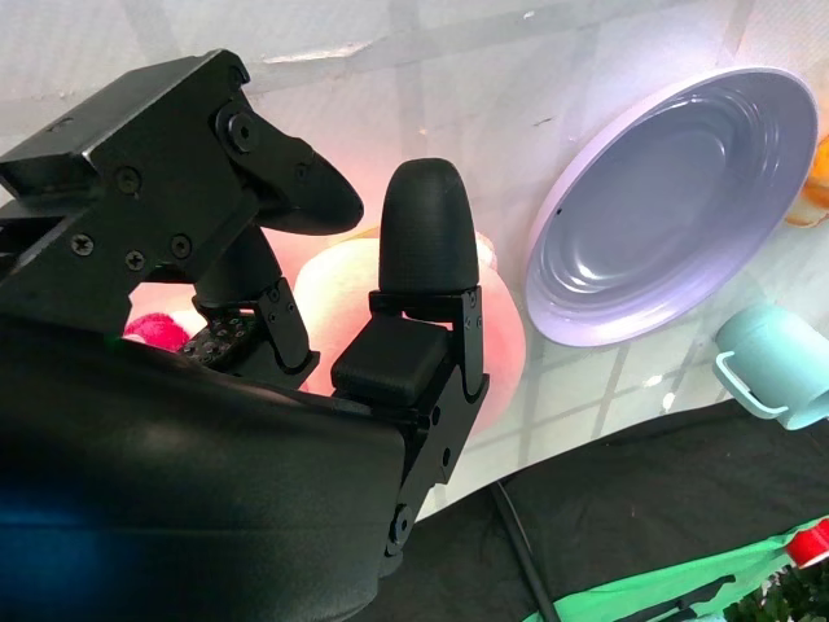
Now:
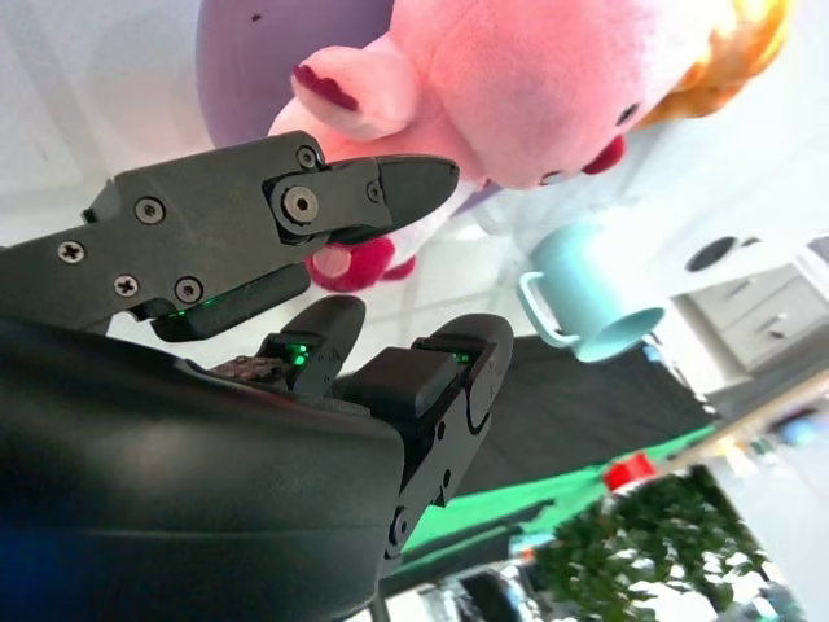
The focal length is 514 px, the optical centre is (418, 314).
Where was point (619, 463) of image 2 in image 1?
[805, 531]
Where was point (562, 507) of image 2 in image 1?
[739, 584]
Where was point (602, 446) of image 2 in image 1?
[784, 513]
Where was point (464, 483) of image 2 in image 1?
[642, 560]
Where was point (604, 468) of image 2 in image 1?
[788, 538]
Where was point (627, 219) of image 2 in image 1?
[800, 292]
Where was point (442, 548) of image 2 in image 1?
out of view
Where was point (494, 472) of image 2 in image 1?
[670, 546]
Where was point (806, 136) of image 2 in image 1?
out of view
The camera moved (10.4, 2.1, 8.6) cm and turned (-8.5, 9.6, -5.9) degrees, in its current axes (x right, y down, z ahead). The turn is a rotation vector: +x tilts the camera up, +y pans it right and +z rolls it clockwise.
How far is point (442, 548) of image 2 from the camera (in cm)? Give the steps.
In image 1: out of view, so can't triangulate
Depth ≈ 109.9 cm
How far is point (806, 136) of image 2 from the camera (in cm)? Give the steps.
In image 1: out of view, so can't triangulate
Depth ≈ 45.9 cm
